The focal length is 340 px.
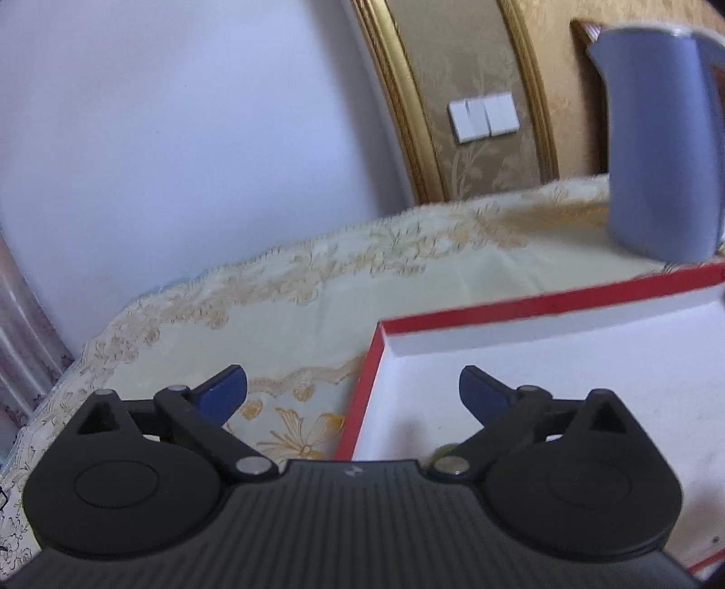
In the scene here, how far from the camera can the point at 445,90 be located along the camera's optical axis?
63.3cm

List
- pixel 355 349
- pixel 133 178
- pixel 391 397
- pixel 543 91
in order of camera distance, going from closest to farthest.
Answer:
1. pixel 391 397
2. pixel 355 349
3. pixel 543 91
4. pixel 133 178

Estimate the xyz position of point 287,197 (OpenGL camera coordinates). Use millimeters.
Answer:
(-159, 214, -784)

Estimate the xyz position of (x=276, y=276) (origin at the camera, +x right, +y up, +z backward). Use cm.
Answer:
(-10.8, 1.4, -46.0)

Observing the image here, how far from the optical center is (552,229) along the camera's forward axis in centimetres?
34.4

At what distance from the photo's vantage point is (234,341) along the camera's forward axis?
34.6 centimetres

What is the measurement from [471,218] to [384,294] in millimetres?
191

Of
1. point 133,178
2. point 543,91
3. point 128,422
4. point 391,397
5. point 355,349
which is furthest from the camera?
point 133,178

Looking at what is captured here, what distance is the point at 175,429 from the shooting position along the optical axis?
7.3 centimetres

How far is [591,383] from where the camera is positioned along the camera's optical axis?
165 mm

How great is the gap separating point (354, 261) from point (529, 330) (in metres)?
0.252

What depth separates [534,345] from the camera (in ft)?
0.678

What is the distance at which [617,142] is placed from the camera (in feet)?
0.773

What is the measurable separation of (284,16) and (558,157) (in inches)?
30.95

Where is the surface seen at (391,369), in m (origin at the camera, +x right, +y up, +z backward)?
(0.026, -0.059, -0.235)

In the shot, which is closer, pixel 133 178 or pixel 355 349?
pixel 355 349

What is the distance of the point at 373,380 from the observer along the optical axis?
211mm

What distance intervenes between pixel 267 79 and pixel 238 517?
0.819m

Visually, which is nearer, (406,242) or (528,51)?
(406,242)

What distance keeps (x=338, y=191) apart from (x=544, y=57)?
681 millimetres

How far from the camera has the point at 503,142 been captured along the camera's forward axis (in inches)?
27.43

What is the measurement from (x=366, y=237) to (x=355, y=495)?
44.1 centimetres

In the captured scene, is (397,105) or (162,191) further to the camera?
(162,191)
